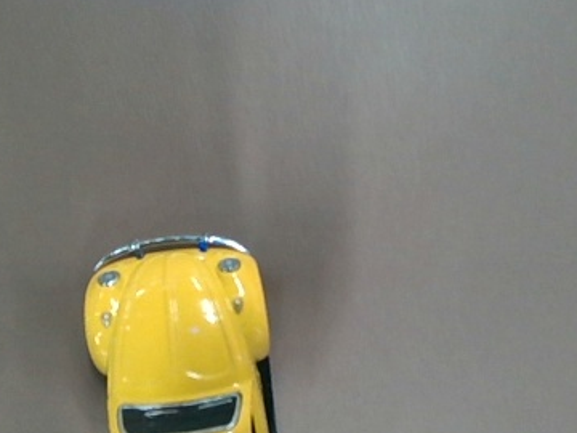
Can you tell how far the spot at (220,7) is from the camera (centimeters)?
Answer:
Depth: 16.7 cm.
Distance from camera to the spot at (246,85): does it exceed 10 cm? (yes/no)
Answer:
Yes.
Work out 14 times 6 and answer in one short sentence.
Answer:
14 times 6 is 84.
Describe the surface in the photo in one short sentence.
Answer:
It is a plain, smooth, greyish-brown surface.
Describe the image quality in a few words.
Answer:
Slightly soft and grainy, with dim lighting.
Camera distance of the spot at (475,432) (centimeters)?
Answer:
Its depth is about 17.8 cm.
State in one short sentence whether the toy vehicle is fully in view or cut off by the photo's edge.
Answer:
The toy vehicle is cut off by the bottom edge of the photo.
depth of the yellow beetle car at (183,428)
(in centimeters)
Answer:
13.8 cm.
